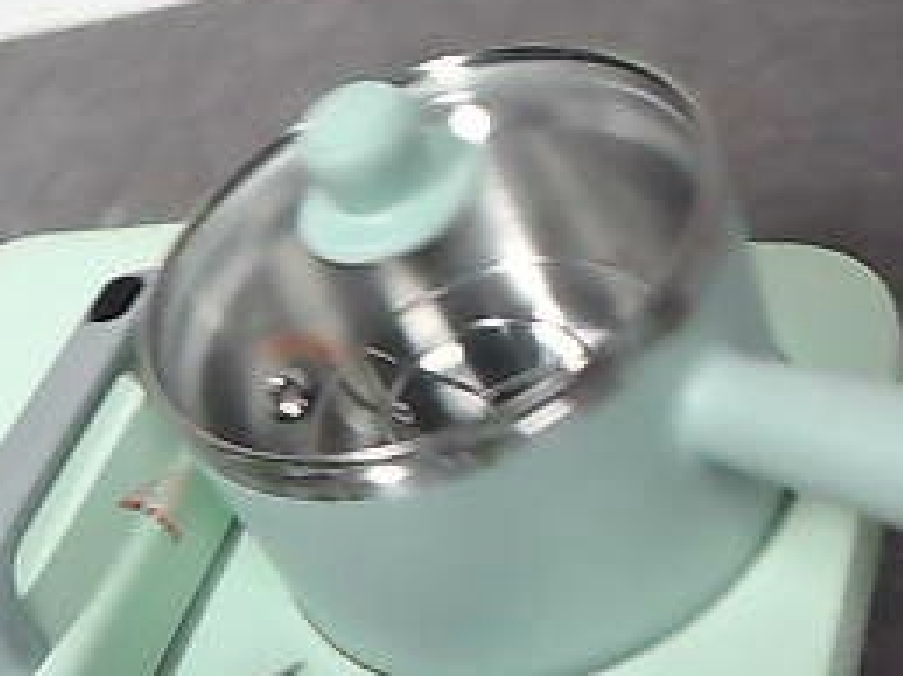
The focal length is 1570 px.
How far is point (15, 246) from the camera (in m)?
0.622
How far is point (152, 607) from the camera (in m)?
0.463
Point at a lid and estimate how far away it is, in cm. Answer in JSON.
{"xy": [540, 260], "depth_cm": 44.3}
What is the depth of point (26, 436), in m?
0.460
